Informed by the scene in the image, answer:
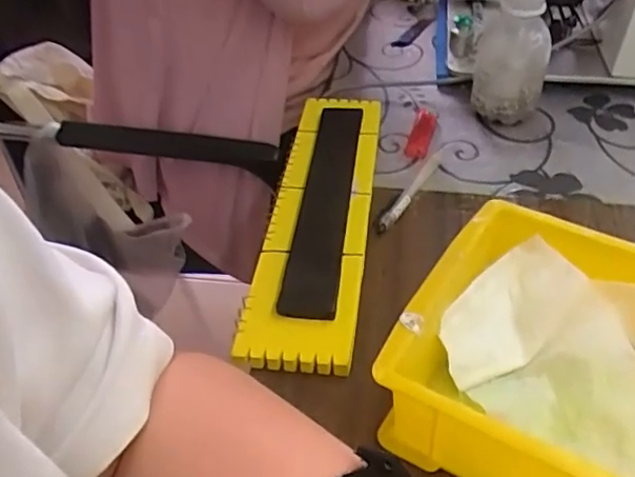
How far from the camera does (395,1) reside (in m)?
0.911

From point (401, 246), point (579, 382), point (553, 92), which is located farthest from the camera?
point (553, 92)

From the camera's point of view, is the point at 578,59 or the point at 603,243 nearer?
the point at 603,243

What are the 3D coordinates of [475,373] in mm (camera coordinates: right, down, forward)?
(101, 86, 377)

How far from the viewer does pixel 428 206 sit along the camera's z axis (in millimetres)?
538

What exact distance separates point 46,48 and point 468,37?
22.51 inches

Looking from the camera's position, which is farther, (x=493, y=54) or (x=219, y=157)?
(x=219, y=157)

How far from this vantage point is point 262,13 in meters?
0.670

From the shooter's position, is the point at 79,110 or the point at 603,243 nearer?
the point at 603,243

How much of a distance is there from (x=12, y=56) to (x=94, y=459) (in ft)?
2.304

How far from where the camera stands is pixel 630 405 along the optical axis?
13.50 inches

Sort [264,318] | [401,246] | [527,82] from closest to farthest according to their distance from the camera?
[264,318], [401,246], [527,82]

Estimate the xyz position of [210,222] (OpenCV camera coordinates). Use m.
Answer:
(-0.139, -0.020, 0.789)

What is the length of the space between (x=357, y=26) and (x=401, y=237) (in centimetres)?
41.1

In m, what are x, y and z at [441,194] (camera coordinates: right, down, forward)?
(0.114, -0.040, 0.551)

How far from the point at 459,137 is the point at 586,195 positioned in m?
0.140

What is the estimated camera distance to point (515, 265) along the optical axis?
0.406 metres

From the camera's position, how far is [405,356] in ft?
1.053

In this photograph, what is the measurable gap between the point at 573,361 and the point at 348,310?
0.496ft

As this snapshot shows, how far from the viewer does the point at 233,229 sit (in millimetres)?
774

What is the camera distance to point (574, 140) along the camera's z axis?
1.992 feet

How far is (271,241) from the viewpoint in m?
0.490

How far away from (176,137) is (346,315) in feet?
1.331
